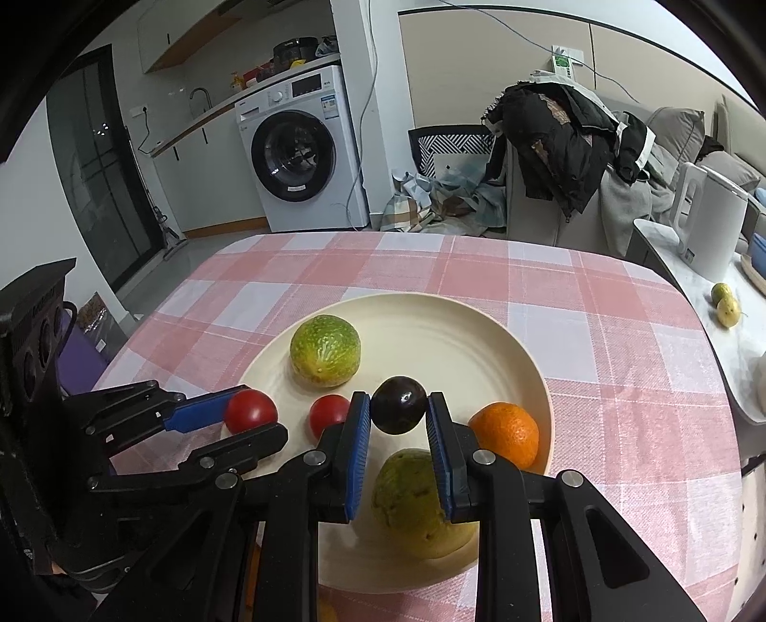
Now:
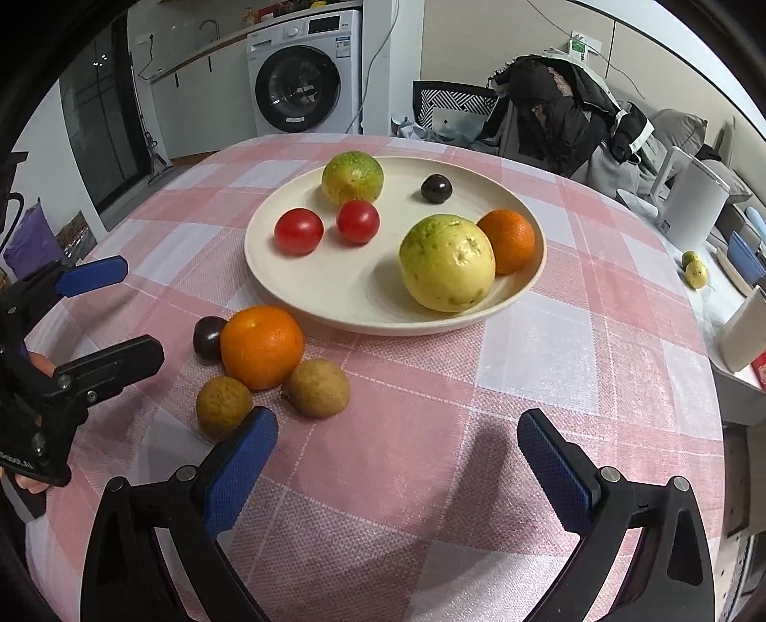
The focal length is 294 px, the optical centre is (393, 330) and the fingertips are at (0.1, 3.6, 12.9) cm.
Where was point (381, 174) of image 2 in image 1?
[354, 348]
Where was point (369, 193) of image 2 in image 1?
[343, 376]
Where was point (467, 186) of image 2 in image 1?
[463, 325]
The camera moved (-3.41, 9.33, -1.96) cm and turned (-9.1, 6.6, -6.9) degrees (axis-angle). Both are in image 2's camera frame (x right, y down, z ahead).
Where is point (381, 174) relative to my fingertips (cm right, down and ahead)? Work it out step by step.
In image 1: (354, 348)
Lens distortion: too large to triangulate
Depth ~ 19.3 cm
Right of the camera ~ -0.9 cm
Down from the camera ~ -11.3 cm
Offset = (right, down, depth) - fingertips = (-0.9, -11.3, 19.3) - (0.1, 3.6, 12.9) = (-1.0, -14.9, 6.4) cm
Between the fingers? no
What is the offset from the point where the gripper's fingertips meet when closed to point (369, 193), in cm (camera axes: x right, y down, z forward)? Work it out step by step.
In image 1: (343, 376)
Lens distortion: too large to triangulate
Depth ~ 19.3 cm
Right of the camera ~ -1.7 cm
Down from the camera ~ -9.8 cm
Offset = (right, down, depth) - fingertips = (-1.7, -9.8, 19.3) - (0.1, 3.6, 12.9) = (-1.8, -13.4, 6.4) cm
Between the fingers? no
